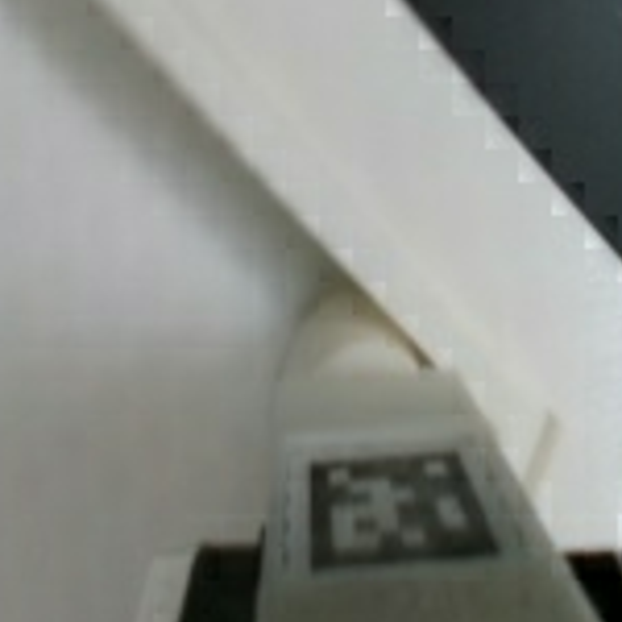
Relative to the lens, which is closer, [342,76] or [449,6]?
[342,76]

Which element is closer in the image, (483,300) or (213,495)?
(483,300)

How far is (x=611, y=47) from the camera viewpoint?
5.48 inches

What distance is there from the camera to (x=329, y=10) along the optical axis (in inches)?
4.29

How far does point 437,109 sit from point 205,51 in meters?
0.040

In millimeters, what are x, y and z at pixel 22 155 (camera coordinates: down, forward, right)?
(-18, 136, -58)

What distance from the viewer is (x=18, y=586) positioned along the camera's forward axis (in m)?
0.147

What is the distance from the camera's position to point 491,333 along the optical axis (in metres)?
0.117

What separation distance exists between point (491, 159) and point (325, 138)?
0.029 m

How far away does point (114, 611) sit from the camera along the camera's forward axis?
14.5 centimetres

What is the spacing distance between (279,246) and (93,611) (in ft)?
0.193

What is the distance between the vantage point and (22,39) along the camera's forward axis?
0.133m

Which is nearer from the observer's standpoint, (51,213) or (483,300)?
(483,300)

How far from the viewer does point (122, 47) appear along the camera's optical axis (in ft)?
0.437

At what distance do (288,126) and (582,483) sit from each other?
0.218 feet

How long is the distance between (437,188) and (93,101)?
0.070 metres

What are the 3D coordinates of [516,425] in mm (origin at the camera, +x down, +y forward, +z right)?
(12, 120, 38)

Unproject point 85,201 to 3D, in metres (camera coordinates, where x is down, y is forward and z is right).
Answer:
(-0.013, 0.138, -0.046)

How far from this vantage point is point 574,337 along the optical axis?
0.118 m

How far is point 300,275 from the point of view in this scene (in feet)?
0.440
